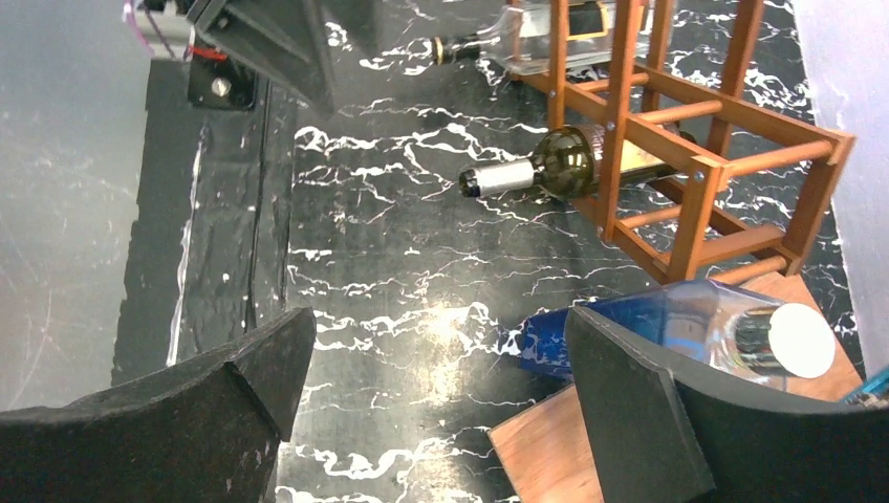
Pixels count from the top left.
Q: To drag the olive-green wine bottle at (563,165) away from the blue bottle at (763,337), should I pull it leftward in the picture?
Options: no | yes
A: yes
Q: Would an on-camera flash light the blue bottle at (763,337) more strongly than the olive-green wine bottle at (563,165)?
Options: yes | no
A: yes
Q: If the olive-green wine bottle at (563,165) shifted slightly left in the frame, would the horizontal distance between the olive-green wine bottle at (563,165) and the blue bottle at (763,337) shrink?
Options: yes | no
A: no
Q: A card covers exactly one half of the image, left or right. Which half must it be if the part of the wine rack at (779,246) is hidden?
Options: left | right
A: right
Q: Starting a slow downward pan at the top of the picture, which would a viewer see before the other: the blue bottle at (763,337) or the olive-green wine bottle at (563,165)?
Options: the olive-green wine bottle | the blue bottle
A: the olive-green wine bottle
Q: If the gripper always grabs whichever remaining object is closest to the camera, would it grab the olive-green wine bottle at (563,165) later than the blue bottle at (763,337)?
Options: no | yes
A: yes
